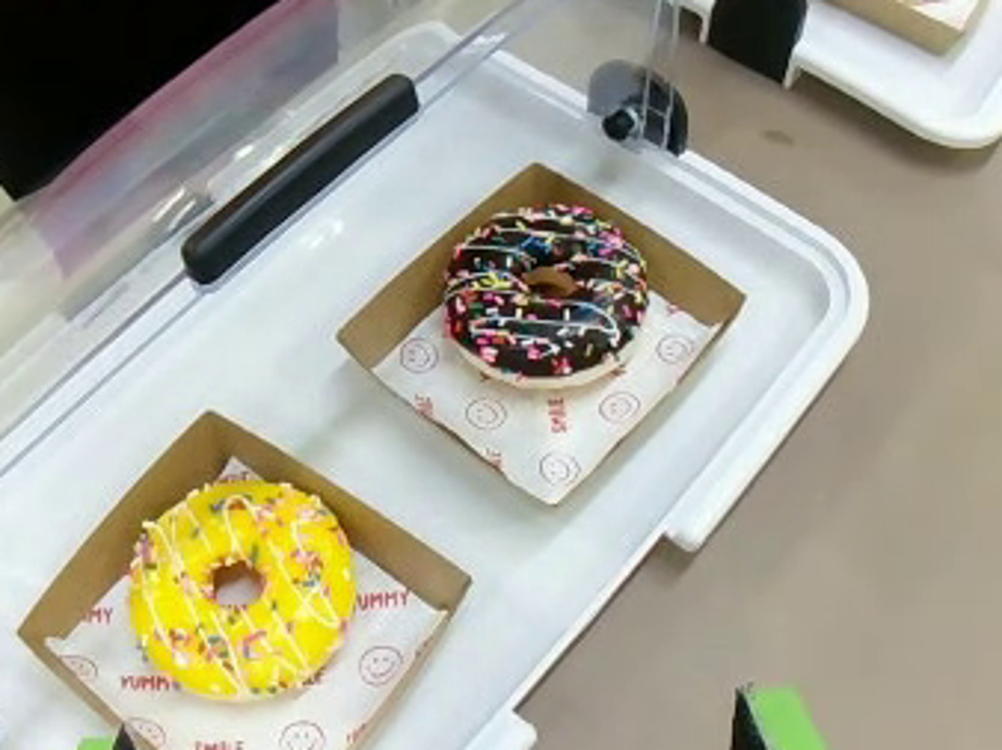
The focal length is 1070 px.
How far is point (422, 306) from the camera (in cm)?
50.2
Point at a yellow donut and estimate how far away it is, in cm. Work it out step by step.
Pixel: (220, 650)
Endpoints: (131, 589), (354, 589)
Apparent size = 354 - 131 = 223 px
Actual size ≈ 9.1 cm
Distance from the camera = focal length · actual size / apparent size = 1070 · 9.1 / 223 = 43.7 cm
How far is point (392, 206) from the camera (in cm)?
55.2
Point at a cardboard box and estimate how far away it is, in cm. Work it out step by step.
Pixel: (214, 443)
Endpoints: (110, 512), (380, 719)
Apparent size = √((380 - 110)² + (719 - 512)²) = 340 px
Actual size ≈ 14.3 cm
Distance from the camera = focal length · actual size / apparent size = 1070 · 14.3 / 340 = 45.0 cm
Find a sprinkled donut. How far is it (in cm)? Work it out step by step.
Pixel: (543, 300)
Endpoints: (446, 296), (647, 296)
Apparent size = 647 - 446 = 201 px
Actual size ≈ 9.1 cm
Distance from the camera = focal length · actual size / apparent size = 1070 · 9.1 / 201 = 48.4 cm
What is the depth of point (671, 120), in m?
0.51
